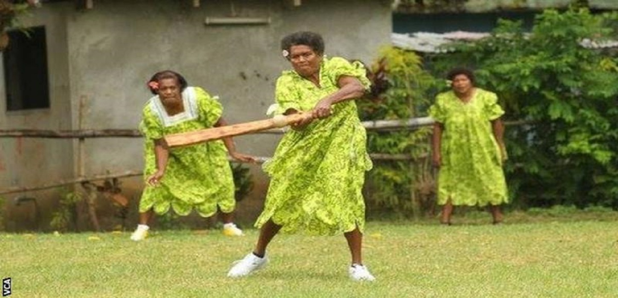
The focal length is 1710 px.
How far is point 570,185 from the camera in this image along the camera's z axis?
20281mm

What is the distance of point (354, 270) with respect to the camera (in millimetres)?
10914

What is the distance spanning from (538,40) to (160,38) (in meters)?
4.46

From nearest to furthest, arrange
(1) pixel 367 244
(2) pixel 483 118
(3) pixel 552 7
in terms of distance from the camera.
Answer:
1. (1) pixel 367 244
2. (2) pixel 483 118
3. (3) pixel 552 7

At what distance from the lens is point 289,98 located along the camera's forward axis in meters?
10.9

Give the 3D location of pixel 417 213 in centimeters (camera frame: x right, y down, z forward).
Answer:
(127, 75, 1994)

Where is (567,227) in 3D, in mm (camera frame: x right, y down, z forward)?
(2519, 765, 16625)

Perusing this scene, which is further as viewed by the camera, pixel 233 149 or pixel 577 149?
pixel 577 149

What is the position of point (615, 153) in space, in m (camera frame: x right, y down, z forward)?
(3.59, 0.05, 20.03)

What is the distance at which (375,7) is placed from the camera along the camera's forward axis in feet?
68.2

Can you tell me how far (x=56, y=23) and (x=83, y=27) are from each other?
1.52 feet

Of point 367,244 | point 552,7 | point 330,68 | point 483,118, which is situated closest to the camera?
point 330,68

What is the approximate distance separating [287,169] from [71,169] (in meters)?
9.25

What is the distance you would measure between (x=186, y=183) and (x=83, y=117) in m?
4.17

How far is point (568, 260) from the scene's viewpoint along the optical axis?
41.1ft

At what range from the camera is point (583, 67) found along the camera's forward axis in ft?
65.6

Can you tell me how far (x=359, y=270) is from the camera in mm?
10906

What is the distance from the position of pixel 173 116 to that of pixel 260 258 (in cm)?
430

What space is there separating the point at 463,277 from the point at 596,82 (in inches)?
362

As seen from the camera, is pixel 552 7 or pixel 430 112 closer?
pixel 430 112

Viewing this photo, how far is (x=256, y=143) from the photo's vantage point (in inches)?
808

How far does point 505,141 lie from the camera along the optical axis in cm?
2031
